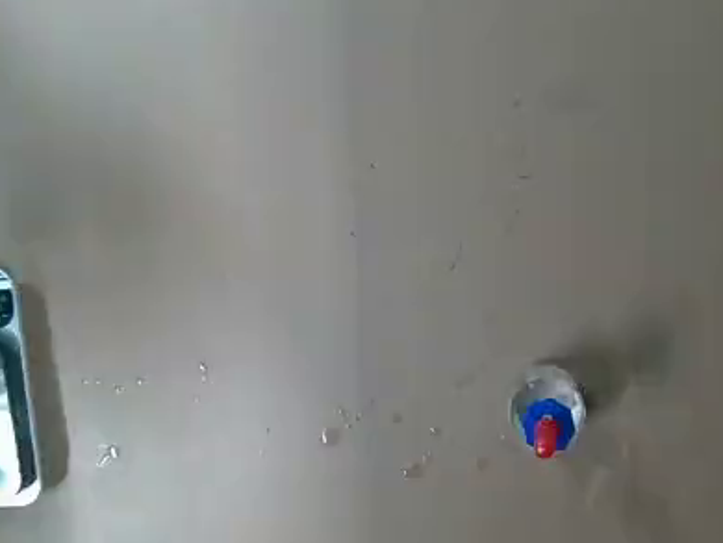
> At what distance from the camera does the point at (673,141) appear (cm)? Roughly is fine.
about 53 cm
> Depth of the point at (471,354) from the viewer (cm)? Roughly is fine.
about 57 cm
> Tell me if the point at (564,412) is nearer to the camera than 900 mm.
yes
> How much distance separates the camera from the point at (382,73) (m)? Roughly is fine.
about 0.58 m
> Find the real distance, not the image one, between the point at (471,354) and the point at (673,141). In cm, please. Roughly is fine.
about 23 cm
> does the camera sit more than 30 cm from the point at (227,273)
yes
